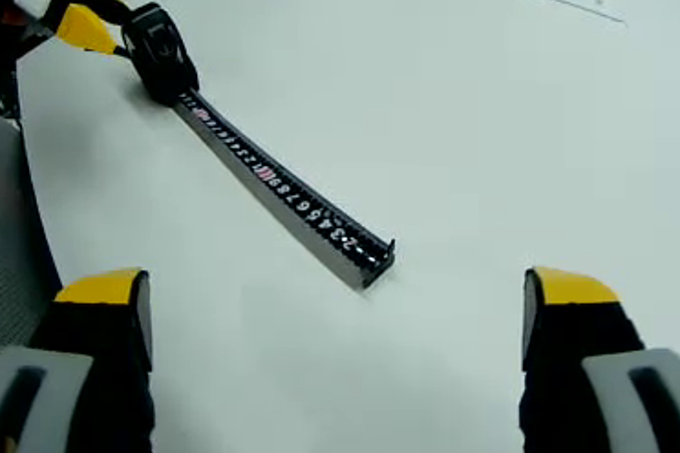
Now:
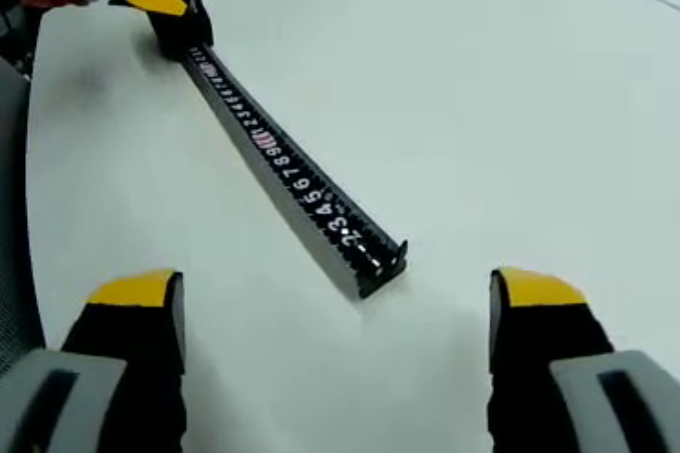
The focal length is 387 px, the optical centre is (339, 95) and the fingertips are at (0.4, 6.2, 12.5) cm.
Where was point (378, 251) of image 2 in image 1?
[372, 250]
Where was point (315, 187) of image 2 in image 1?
[315, 207]
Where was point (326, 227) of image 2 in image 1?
[329, 237]
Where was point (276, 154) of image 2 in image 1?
[278, 184]
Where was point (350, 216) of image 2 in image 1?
[346, 227]
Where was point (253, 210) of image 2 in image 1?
[261, 232]
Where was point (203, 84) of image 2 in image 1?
[200, 128]
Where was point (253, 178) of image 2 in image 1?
[259, 205]
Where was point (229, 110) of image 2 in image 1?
[229, 150]
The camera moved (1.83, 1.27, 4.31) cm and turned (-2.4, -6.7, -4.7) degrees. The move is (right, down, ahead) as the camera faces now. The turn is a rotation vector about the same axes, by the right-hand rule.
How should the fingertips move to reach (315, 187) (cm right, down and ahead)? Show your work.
Match in image 1: (315, 207)
Lens distortion: small
Without the rotation = (315, 207) rotated by (2.4, 6.7, 4.7) degrees = (352, 189)
Disparity in x = 352 - 315 = 37 px
Pixels from centre = 352 - 339 = 13 px
Depth = (focal length * move right - pixels from centre * move ahead) / disparity = (387 * 1.83 - 13 * 4.31) / 37 = (708.21 - 56.03) / 37 = 652.18 / 37 = 17.6 cm
Right of the camera = (x - centre x) * depth / focal length = (315 - 339) * 17.6 / 387 = -1.1 cm
Down from the camera = (y - centre y) * depth / focal length = (187 - 95) * 17.6 / 387 = 4.2 cm
Offset = (right, down, depth) - fingertips = (-1.1, 4.2, 17.6) - (0.4, 6.2, 12.5) = (-1.5, -2.0, 5.1) cm
Would closing now pinch that exact spot? no
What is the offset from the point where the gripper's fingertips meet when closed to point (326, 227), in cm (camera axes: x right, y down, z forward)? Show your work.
Match in image 1: (329, 237)
Lens distortion: small
Without the rotation = (329, 237) rotated by (2.4, 6.7, 4.7) degrees = (363, 220)
Disparity in x = 363 - 326 = 37 px
Pixels from centre = 363 - 339 = 24 px
Depth = (focal length * move right - pixels from centre * move ahead) / disparity = (387 * 1.83 - 24 * 4.31) / 37 = (708.21 - 103.44) / 37 = 604.77 / 37 = 16.3 cm
Right of the camera ~ -0.6 cm
Down from the camera ~ 5.9 cm
Offset = (right, down, depth) - fingertips = (-0.6, 5.9, 16.3) - (0.4, 6.2, 12.5) = (-1.0, -0.3, 3.8) cm
Would closing now pinch that exact spot? no
